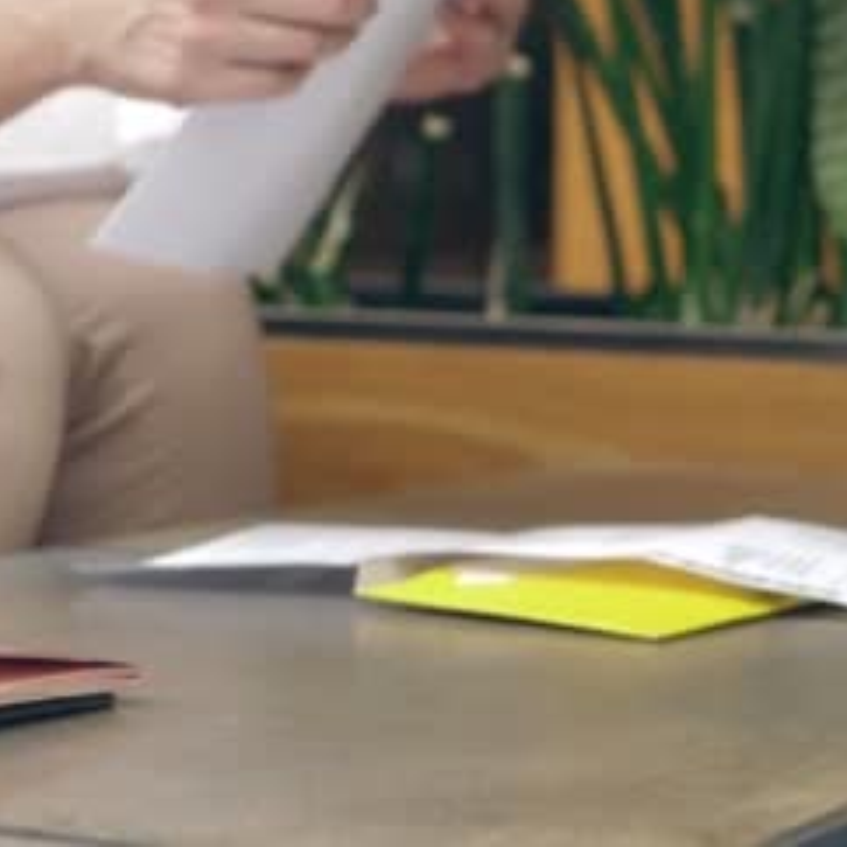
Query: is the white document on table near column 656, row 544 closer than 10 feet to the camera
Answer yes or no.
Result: Yes
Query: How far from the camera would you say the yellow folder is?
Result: 6.3 feet
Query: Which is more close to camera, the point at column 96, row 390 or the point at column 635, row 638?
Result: The point at column 635, row 638
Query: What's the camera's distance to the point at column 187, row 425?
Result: 7.7 feet
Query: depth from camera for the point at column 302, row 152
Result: 7.1 feet
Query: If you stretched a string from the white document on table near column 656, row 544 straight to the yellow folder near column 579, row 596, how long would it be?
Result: 0.2 feet
